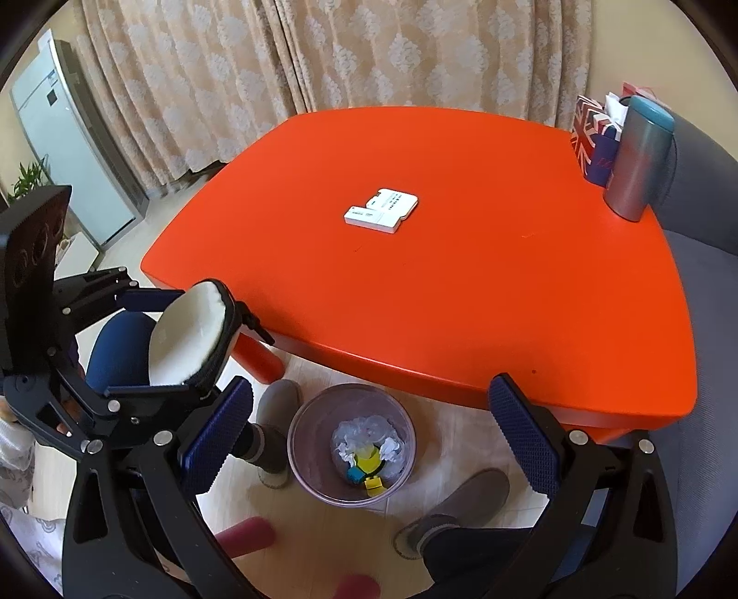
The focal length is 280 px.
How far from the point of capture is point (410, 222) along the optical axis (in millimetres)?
279

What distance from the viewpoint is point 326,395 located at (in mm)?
477

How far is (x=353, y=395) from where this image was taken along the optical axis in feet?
1.693

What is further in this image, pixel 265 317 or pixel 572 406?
pixel 265 317

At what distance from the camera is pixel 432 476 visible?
51.7 cm

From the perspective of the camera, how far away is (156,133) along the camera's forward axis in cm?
112.6

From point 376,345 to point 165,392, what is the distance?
146mm

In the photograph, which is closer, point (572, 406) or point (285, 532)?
point (572, 406)

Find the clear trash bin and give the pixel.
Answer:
(351, 442)

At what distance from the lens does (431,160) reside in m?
0.346

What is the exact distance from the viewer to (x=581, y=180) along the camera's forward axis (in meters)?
0.289

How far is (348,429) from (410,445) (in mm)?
214

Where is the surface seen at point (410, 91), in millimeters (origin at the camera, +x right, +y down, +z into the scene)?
(175, -875, 960)

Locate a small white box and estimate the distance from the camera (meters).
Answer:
(381, 212), 0.283 meters

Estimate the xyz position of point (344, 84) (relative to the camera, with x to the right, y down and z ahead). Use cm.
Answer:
(-10.5, -91.8, 96.1)

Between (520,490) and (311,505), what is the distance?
0.471 metres

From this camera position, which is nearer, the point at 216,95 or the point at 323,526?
the point at 323,526

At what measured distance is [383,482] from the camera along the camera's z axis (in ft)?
1.599

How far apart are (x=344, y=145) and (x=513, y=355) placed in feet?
1.296
